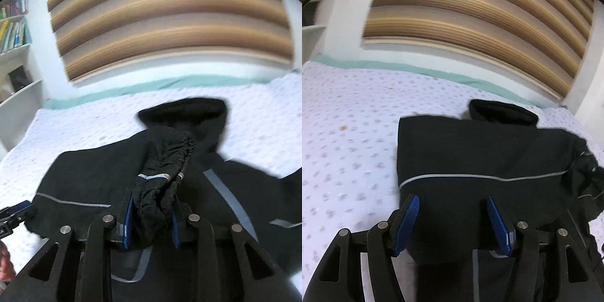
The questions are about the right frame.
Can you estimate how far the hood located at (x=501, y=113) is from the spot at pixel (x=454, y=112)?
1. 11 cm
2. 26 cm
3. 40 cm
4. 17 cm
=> 4
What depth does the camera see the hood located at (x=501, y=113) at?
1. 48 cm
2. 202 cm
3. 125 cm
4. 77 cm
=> 1
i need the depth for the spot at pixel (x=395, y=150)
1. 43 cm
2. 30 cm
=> 2
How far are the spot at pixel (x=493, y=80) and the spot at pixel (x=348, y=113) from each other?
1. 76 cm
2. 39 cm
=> 1
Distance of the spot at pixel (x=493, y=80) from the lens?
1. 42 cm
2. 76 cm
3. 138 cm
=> 2
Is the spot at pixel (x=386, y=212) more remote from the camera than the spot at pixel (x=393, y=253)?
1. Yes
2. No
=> 1
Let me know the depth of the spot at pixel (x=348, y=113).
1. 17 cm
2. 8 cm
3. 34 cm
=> 3
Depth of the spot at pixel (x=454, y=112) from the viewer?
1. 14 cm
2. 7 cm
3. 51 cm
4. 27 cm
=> 3
